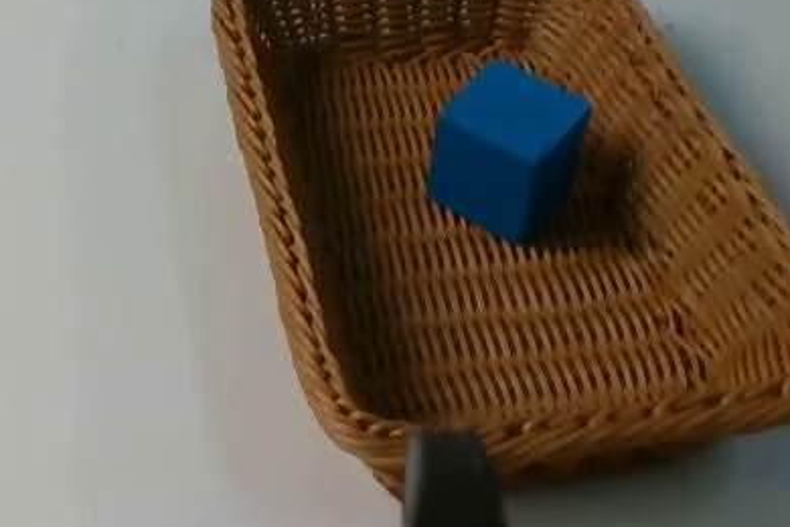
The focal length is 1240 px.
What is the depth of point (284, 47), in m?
0.620
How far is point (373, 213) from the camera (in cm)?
55.6
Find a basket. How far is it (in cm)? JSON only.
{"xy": [254, 114], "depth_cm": 52.1}
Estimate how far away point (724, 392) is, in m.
0.423
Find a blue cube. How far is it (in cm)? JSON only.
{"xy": [509, 148], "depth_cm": 51.0}
